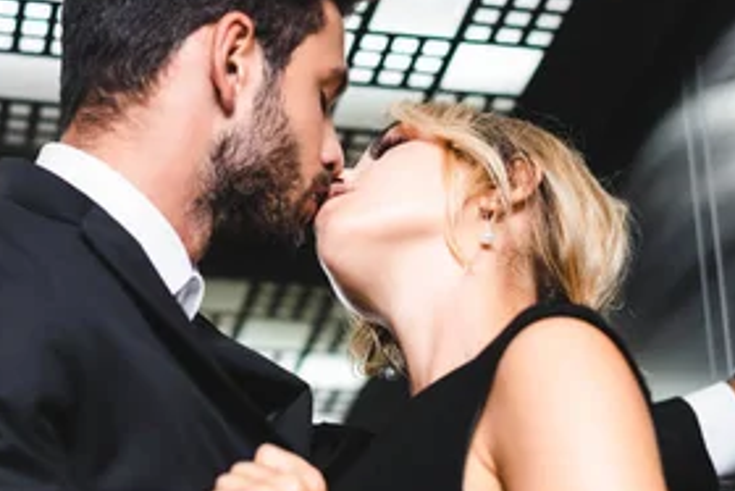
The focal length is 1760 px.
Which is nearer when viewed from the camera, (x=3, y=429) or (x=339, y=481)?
(x=3, y=429)

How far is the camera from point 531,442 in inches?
68.2

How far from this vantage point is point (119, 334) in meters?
1.71

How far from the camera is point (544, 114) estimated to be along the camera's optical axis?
3592 mm

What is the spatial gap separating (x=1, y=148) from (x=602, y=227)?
1.79 meters

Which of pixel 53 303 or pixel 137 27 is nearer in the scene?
pixel 53 303

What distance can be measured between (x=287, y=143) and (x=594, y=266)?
0.48m

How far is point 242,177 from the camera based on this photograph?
6.92 ft

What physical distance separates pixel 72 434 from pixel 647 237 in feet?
6.60

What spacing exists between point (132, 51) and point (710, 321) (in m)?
1.38

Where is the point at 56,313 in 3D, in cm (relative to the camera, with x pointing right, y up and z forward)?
(-30, -6, 166)

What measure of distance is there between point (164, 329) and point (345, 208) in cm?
60

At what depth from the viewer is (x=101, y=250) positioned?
5.83 ft

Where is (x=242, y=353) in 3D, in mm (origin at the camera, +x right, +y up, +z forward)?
(-135, -117, 1902)

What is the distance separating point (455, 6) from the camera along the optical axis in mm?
3231

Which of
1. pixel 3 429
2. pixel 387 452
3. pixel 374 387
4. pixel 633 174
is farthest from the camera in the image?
pixel 374 387

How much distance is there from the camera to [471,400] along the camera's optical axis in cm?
186

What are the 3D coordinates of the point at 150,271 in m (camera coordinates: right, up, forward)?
(-0.22, -0.03, 1.81)

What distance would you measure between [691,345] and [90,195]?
154cm

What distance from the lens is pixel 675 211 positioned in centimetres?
331

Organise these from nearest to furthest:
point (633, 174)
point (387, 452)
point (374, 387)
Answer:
point (387, 452), point (633, 174), point (374, 387)

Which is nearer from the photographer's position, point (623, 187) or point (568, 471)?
point (568, 471)

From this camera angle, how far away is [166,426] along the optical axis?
1.71 m
